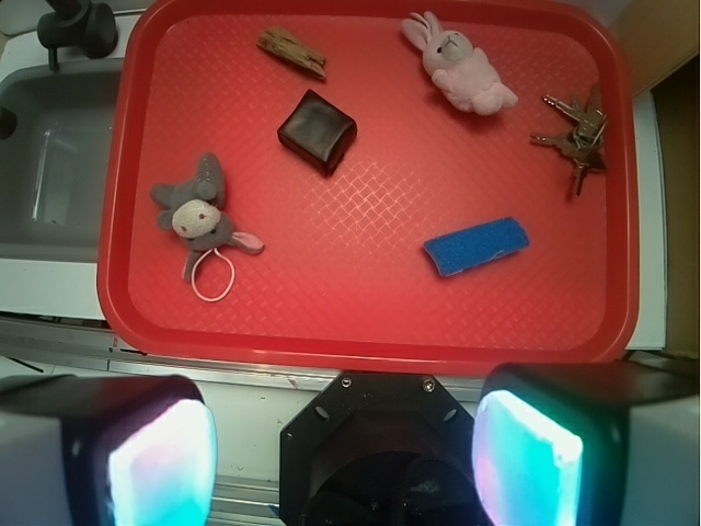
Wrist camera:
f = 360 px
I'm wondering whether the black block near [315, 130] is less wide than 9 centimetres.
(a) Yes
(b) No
(a) Yes
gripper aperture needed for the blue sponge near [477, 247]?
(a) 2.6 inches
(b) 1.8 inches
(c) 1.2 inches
(c) 1.2 inches
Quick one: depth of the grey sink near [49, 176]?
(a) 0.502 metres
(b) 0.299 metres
(b) 0.299 metres
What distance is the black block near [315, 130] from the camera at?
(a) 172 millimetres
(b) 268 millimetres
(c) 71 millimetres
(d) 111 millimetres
(b) 268 millimetres
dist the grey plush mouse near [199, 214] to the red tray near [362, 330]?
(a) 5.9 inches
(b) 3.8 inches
(a) 5.9 inches
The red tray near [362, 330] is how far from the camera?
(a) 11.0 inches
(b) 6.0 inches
(a) 11.0 inches
